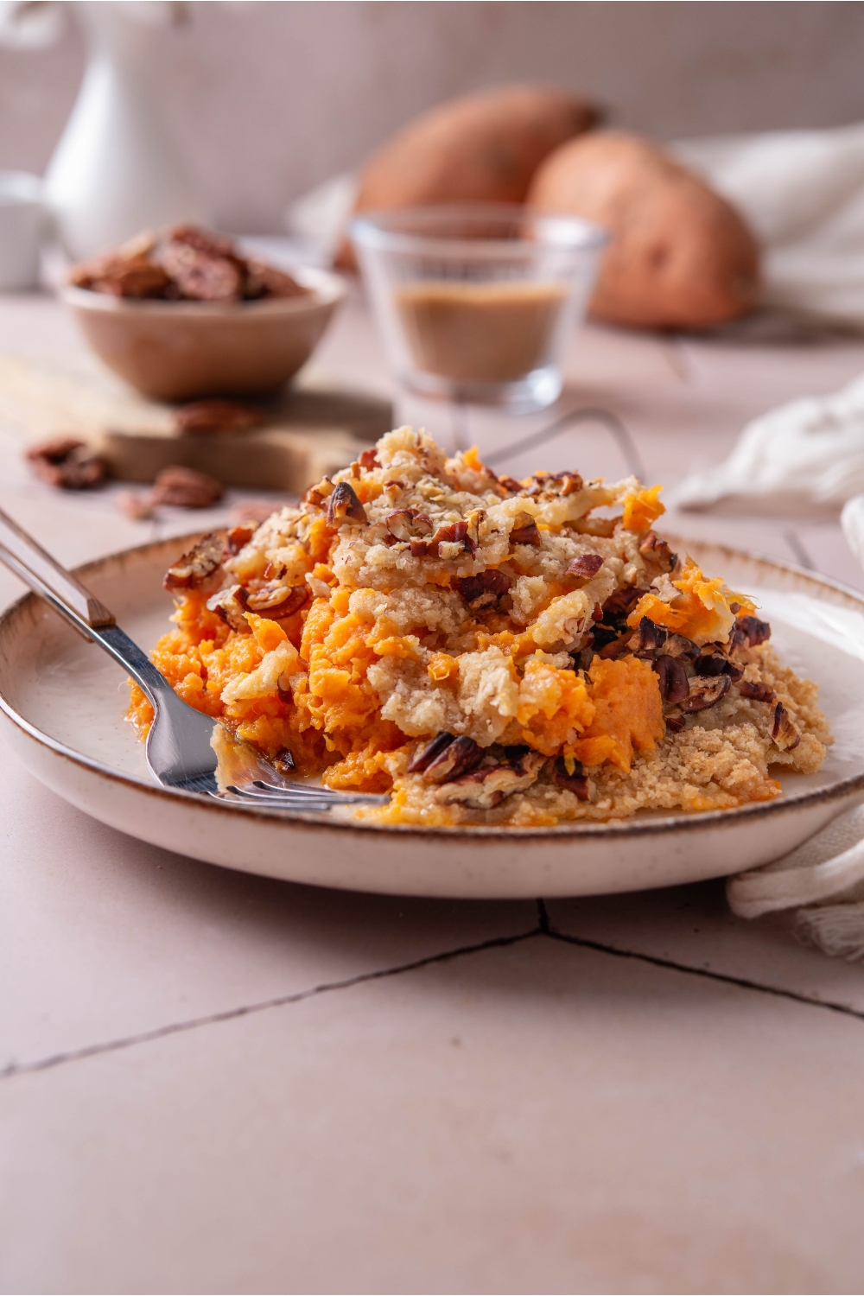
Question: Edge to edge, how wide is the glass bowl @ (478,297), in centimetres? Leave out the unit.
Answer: 8.2

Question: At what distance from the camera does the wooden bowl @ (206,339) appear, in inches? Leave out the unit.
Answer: 24.4

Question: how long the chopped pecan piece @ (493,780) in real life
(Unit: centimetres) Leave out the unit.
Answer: 2.4

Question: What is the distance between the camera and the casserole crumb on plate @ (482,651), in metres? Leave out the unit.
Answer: 0.413

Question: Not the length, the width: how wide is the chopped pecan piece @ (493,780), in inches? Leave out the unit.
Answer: 0.6

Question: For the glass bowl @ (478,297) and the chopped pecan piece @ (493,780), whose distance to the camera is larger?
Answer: glass bowl

